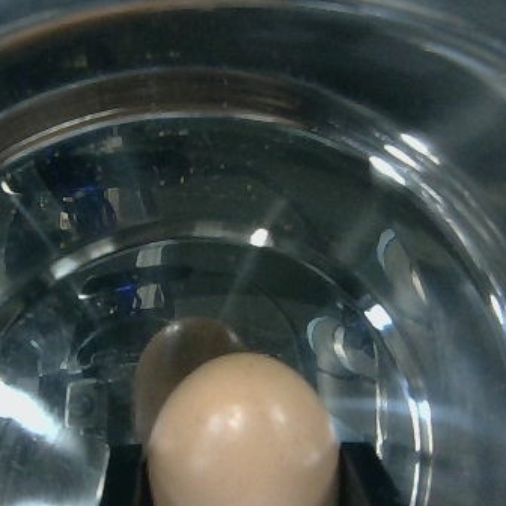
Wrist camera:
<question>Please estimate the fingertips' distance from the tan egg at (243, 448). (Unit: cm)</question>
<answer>3.0 cm</answer>
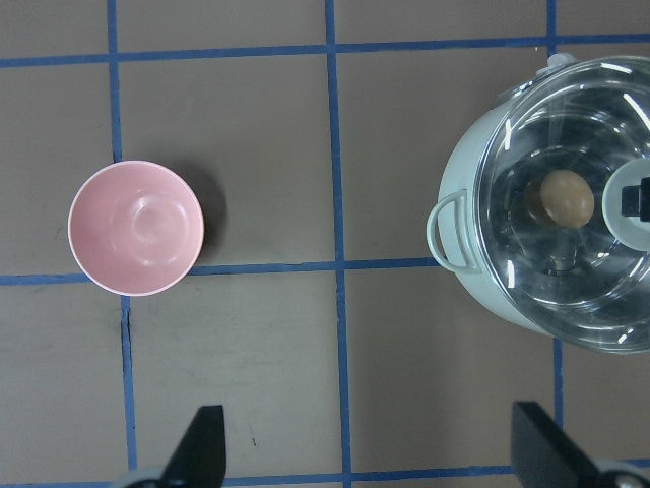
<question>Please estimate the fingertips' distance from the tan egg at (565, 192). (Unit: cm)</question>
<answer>36.7 cm</answer>
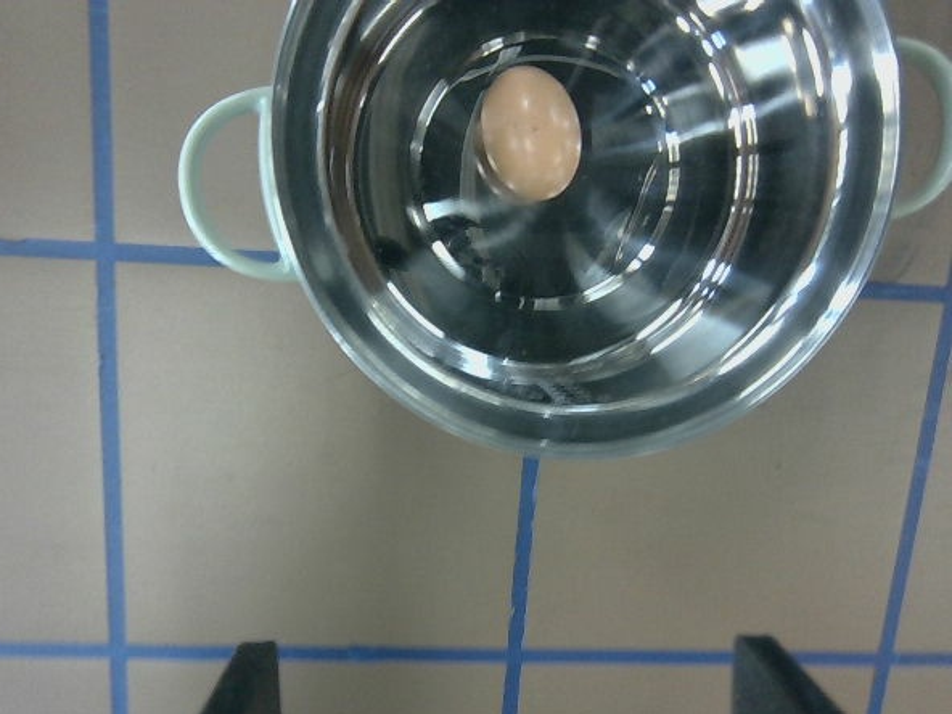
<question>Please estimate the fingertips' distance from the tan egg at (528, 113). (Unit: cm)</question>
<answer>23.9 cm</answer>
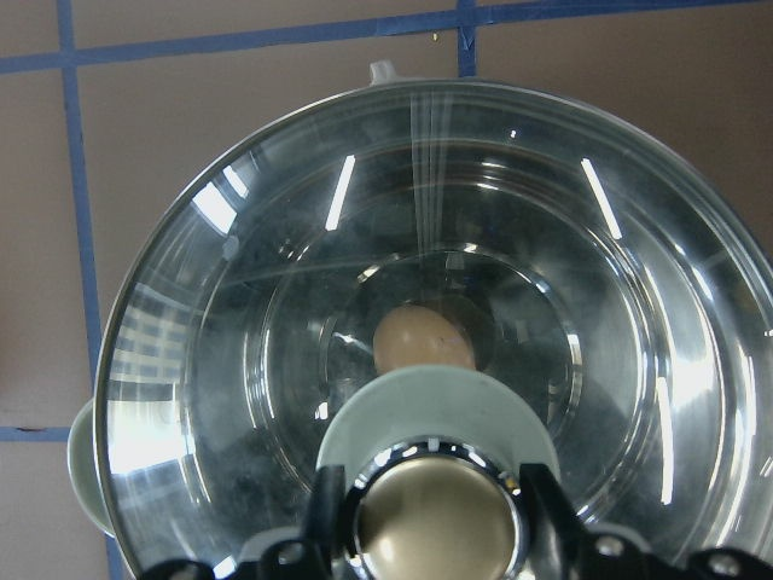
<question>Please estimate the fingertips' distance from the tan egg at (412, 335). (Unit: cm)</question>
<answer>9.8 cm</answer>
